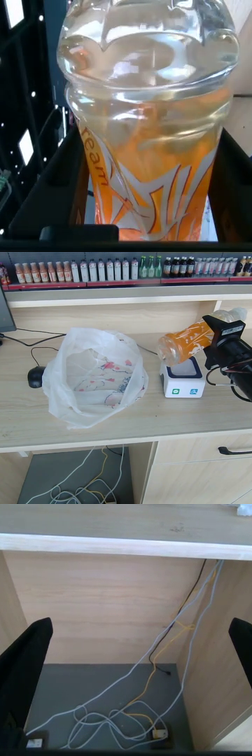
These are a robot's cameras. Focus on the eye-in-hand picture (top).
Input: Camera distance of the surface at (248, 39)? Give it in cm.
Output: Estimated at 38.1cm.
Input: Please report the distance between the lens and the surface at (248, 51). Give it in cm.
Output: Depth: 37.0cm.
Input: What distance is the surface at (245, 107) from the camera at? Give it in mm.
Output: It's roughly 347mm from the lens.
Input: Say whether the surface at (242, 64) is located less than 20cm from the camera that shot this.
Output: Nope.
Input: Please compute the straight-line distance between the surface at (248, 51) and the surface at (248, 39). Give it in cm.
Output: About 2.7cm.
